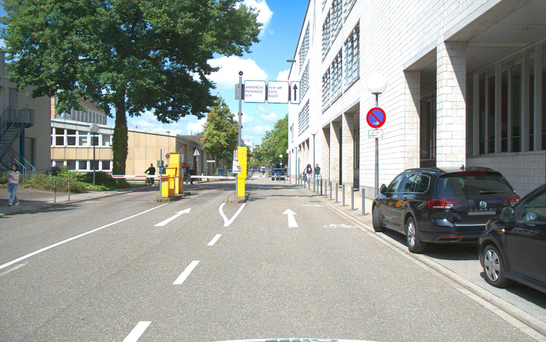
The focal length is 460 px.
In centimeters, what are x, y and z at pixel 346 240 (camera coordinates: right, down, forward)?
(150, 148, 993)

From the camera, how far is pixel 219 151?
65.9m

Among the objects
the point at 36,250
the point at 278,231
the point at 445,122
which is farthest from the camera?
the point at 445,122

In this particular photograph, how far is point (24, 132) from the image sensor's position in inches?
1232

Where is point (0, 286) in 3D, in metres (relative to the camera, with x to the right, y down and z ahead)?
(-3.57, 1.45, 5.92)

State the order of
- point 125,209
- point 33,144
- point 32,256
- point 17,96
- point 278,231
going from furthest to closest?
point 33,144
point 17,96
point 125,209
point 278,231
point 32,256

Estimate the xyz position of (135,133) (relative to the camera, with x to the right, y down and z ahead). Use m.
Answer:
(-15.34, -3.61, 49.57)

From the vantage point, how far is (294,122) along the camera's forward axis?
76.4m

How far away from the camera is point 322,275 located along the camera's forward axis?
6596mm

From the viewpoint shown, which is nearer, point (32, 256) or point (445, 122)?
point (32, 256)

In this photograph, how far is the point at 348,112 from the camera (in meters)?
29.0

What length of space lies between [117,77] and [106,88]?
2.87ft

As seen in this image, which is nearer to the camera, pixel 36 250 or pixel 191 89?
pixel 36 250

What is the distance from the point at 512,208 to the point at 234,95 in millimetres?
18308

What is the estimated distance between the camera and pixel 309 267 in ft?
23.0

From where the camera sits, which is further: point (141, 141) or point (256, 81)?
point (141, 141)

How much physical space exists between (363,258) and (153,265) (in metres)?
3.48

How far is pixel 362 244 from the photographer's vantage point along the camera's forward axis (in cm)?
949

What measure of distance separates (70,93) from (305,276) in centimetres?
2377

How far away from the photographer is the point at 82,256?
25.7 feet

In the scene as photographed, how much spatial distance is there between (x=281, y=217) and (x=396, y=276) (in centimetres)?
769

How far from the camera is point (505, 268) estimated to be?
5.77 meters

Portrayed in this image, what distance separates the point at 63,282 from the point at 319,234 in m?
5.88
